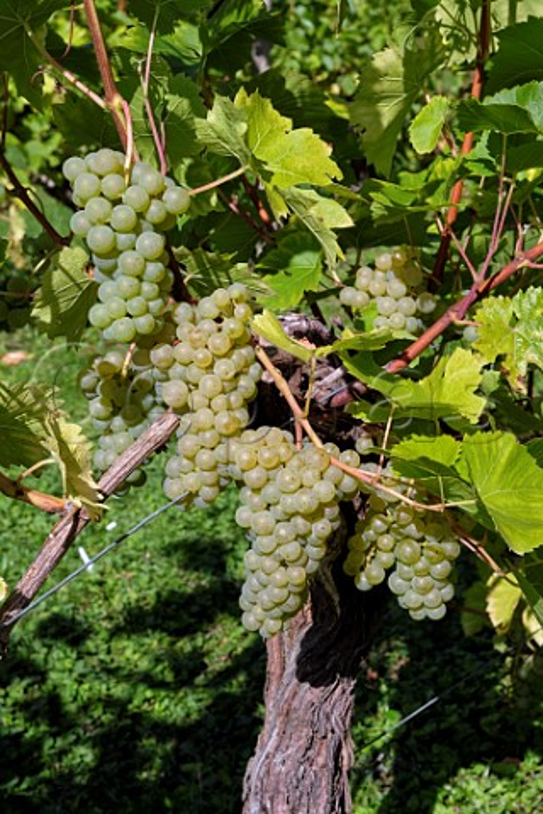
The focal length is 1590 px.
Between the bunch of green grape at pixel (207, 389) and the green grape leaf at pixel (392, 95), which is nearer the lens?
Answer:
the bunch of green grape
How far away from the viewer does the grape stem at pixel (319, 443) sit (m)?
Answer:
1.18 m
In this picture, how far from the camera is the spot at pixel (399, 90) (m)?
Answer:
1.36 m
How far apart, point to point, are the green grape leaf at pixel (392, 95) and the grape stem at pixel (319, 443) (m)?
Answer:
0.35 m
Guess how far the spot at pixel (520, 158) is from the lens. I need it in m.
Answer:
1.24 m
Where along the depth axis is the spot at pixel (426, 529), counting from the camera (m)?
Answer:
1.28 m
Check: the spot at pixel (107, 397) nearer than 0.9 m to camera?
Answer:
no
